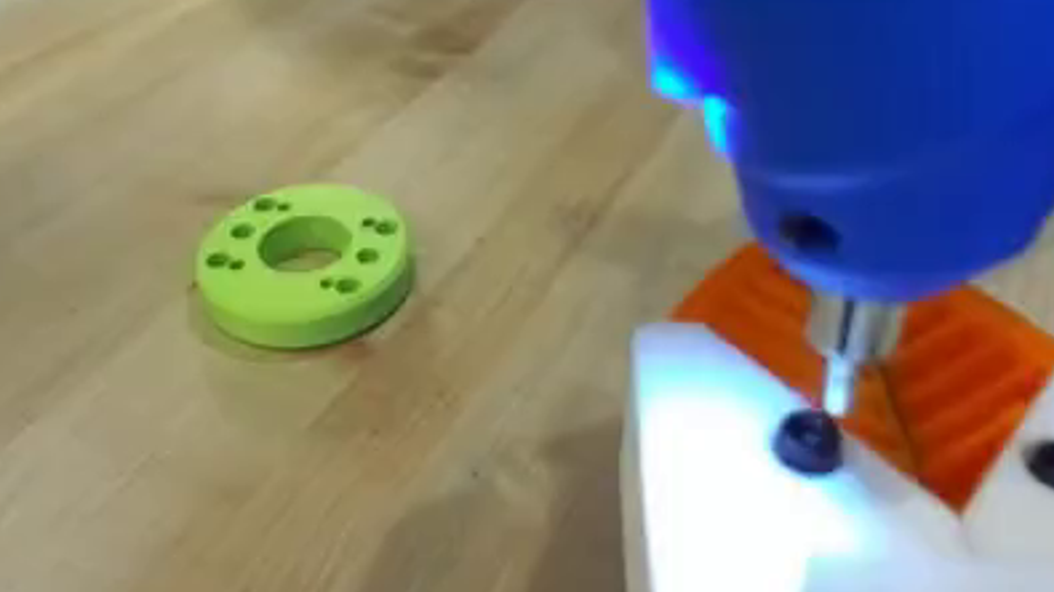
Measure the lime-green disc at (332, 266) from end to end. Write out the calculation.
True size ~ 8.7 cm
Opposite edges: (196, 266), (409, 266)
Size in the image = 409 - 196 = 213 px
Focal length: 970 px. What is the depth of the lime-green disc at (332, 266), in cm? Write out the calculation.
Depth = focal length * true size / size in the image = 970 * 8.7 / 213 = 39.6 cm
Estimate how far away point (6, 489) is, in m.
0.33
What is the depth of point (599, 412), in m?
0.37
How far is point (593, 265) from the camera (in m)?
0.43
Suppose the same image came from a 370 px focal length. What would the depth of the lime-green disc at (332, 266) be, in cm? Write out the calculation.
Depth = focal length * true size / size in the image = 370 * 8.7 / 213 = 15.1 cm
